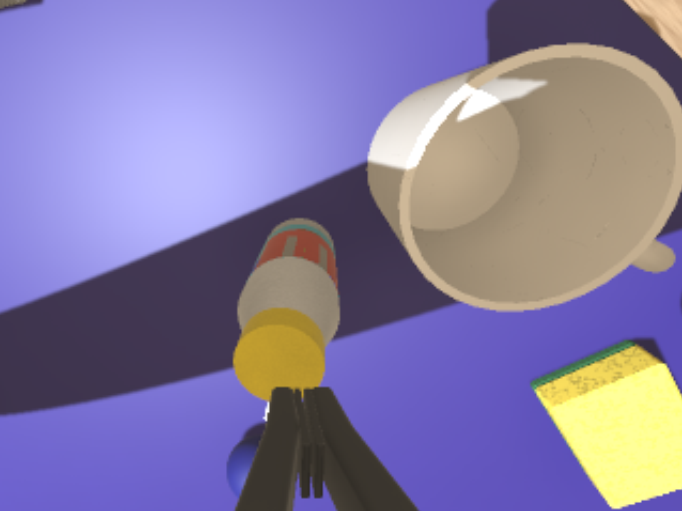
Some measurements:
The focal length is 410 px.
1. is the sponge at column 627, row 424 closer than 0.1 meters to the camera
No
2. How far does the camera sit from the mug at column 533, row 176? Answer in a sentence.
The camera is 0.217 meters from the mug at column 533, row 176.
3. please estimate depth for the bottle at column 287, row 293
Answer in a sentence.
It's about 0.145 meters away.
4. what is distance of the point at column 105, row 266 to the camera
Answer in a sentence.
The point at column 105, row 266 sits about 0.242 meters away.
5. depth from camera for the point at column 304, row 370
Tell me briefly.
Around 0.128 meters.
6. From where the camera stands, is the point at column 195, row 80 or the point at column 550, row 50 closer? Tell me briefly.
Closer: the point at column 550, row 50
